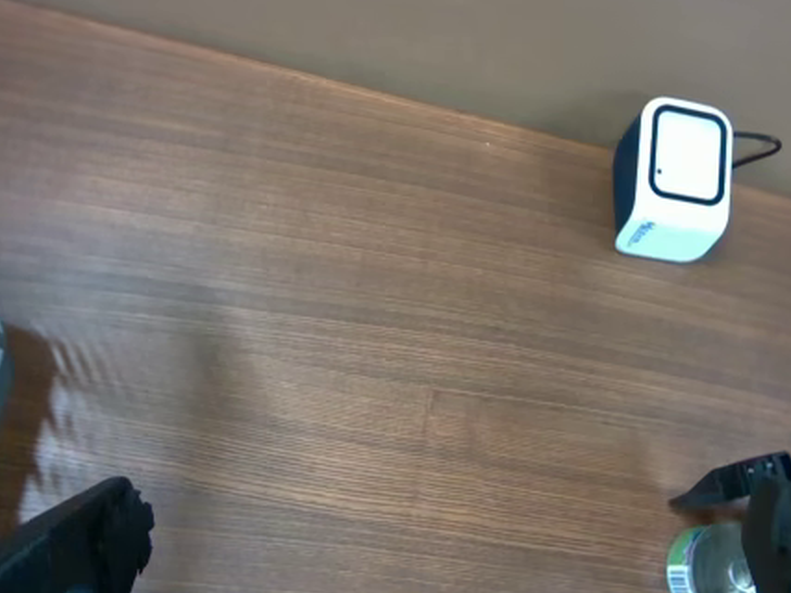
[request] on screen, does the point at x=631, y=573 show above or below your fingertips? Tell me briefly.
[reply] In the photo, the point at x=631, y=573 is below the fingertips.
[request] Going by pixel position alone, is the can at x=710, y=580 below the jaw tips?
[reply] Yes.
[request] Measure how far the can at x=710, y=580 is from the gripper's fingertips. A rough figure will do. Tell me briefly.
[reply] Distance from the fingertips to the can at x=710, y=580: 384 millimeters.
